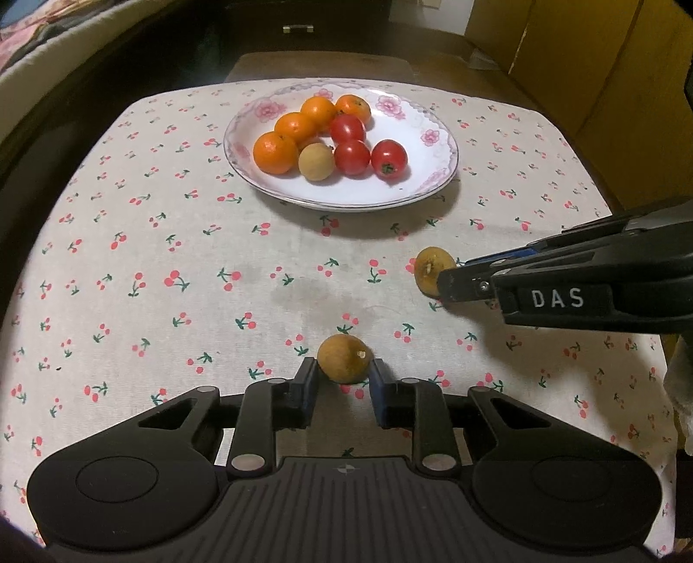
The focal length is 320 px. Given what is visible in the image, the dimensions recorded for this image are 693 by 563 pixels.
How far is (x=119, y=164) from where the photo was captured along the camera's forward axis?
0.801 ft

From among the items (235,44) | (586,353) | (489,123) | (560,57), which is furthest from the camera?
(235,44)

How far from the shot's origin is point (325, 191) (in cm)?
23.4

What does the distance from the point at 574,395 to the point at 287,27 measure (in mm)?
1104

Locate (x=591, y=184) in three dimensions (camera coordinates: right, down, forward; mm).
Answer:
(301, -132, 296)

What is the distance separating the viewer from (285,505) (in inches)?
1.90

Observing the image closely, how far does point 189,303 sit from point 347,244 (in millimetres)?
112

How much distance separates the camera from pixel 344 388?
172 millimetres

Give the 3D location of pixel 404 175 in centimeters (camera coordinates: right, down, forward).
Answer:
(4.7, -9.4, 24.8)

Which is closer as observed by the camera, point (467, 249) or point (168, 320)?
point (168, 320)

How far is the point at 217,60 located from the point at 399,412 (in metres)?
1.090

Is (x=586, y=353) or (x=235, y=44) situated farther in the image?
(x=235, y=44)

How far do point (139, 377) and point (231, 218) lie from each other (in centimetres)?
12.7

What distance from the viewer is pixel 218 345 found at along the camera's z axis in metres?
0.176

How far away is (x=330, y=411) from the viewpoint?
16.6 centimetres

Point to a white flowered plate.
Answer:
(416,190)

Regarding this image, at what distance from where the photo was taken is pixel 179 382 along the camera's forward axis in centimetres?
16.2

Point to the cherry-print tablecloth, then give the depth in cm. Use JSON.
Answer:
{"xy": [173, 243], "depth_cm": 20.5}

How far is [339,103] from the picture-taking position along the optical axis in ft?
0.852
